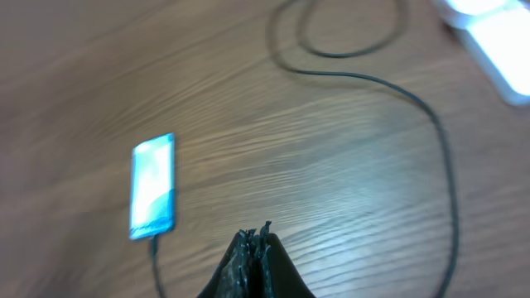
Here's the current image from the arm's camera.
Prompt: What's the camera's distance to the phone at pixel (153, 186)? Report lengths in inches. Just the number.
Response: 16

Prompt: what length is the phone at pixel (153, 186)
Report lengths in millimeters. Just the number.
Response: 159

